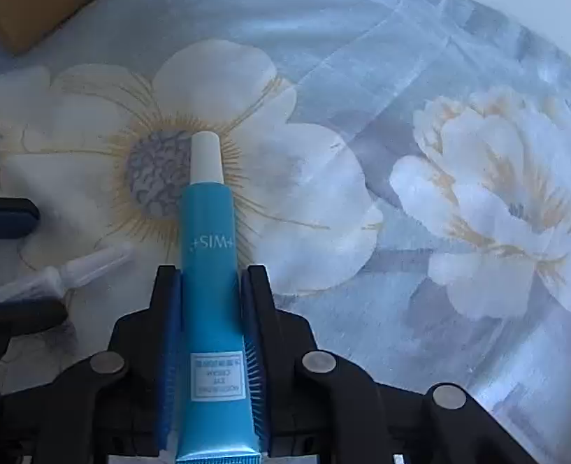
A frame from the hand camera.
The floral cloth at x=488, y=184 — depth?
about 5.3 in
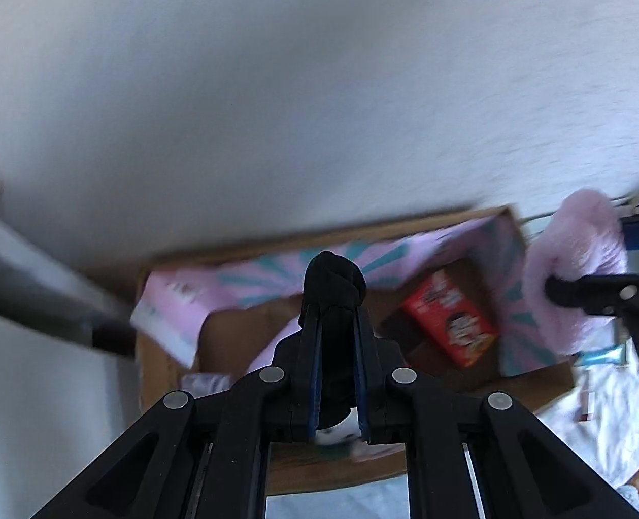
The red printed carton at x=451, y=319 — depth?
about 9.4 in
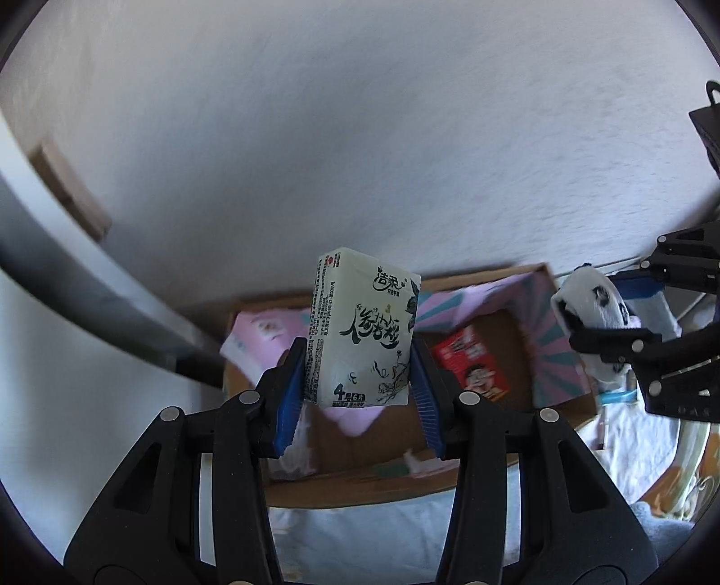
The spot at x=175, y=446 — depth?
about 2.0 in
